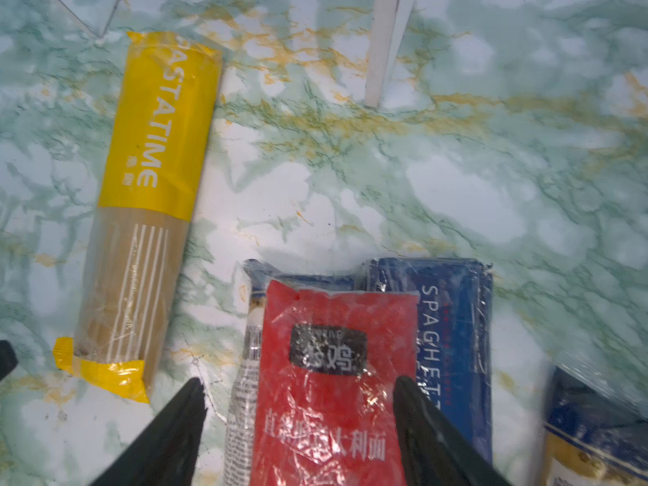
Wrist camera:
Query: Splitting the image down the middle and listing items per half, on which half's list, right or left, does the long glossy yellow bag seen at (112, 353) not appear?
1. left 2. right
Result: 2.
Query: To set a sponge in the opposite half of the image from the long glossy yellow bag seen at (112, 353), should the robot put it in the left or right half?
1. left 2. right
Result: 2.
